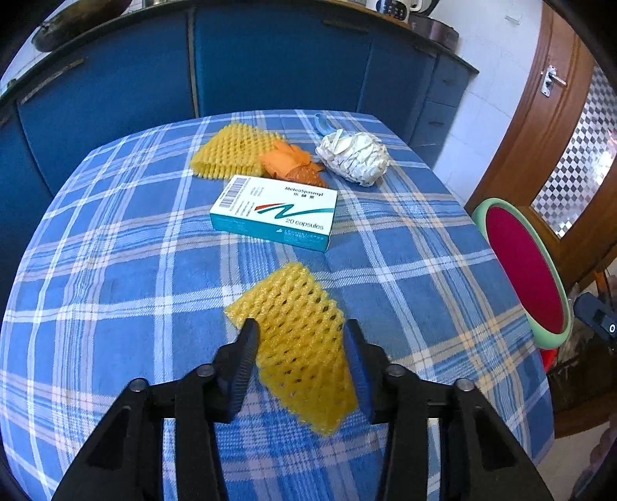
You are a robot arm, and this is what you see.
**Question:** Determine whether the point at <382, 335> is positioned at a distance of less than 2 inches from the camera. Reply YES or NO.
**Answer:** NO.

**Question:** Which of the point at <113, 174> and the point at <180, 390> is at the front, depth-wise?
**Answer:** The point at <180, 390>.

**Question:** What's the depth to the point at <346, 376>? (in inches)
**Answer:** 4.3 inches.

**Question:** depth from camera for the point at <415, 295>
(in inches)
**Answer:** 6.1 inches.

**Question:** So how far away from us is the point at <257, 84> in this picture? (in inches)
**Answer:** 16.1 inches.

